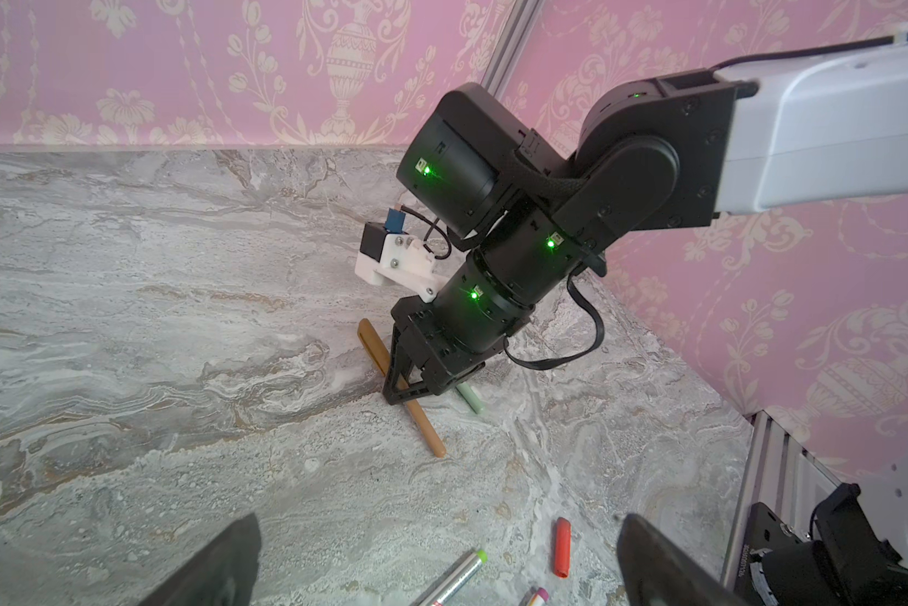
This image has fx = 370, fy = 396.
The tan pen is located 284 mm from the end effector's fingertips.
